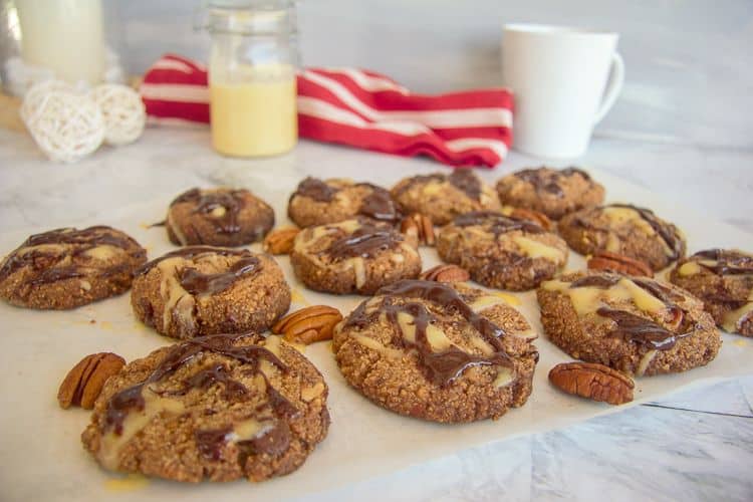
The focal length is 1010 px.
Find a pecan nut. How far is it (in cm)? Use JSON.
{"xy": [592, 382], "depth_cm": 40.2}
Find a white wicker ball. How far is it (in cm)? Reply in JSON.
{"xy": [62, 121], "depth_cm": 59.4}
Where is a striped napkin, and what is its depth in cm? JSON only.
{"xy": [360, 111], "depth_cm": 67.8}
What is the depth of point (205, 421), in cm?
36.7
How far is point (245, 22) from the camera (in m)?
0.608
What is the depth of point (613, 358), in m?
0.422
